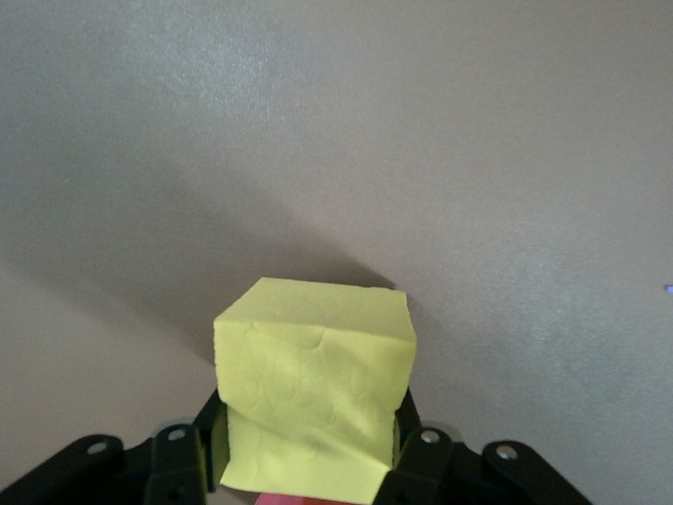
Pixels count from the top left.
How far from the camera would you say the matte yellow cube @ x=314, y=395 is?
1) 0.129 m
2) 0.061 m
1
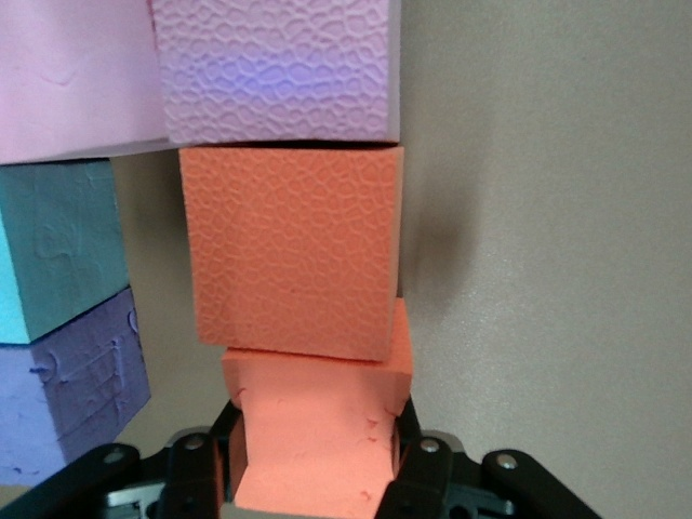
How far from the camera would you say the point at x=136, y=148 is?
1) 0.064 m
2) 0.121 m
2
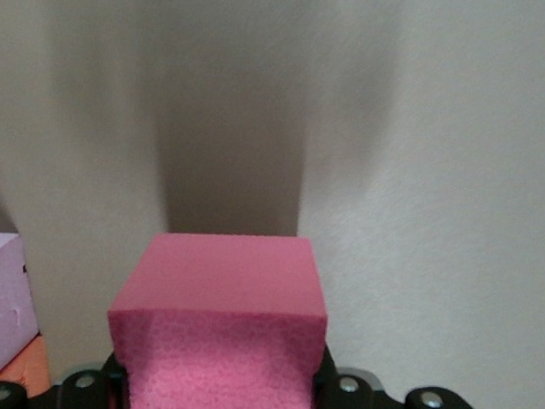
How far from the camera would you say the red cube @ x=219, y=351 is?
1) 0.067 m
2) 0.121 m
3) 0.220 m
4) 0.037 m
2
